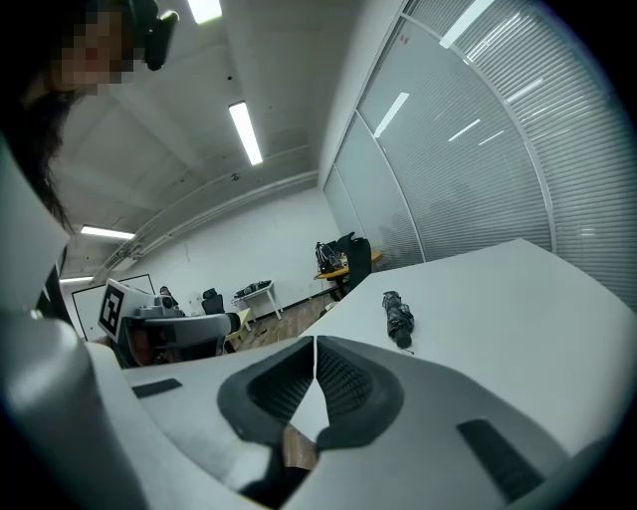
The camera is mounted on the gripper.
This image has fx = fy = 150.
Tell me the distance from the viewpoint to the folded dark grey umbrella at pixel column 398, row 320. (in cm) Roughly is fine.
Answer: approximately 34 cm
Tell me the distance from the viewpoint to pixel column 333, row 139. (in cm) Roughly is fine.
Answer: approximately 187 cm
Tell me the distance from the viewpoint to pixel column 380, row 128. (in cm) Roughly is fine.
Answer: approximately 110 cm
Tell me the distance from the viewpoint to pixel column 193, row 159. (in cm) Roughly is fine.
Answer: approximately 198 cm
Tell me the distance from the viewpoint to pixel column 304, row 160. (in cm) Roughly is fine.
Answer: approximately 304 cm
Tell me the distance from the viewpoint to pixel column 300, row 221. (in cm) Roughly is fine.
Answer: approximately 317 cm
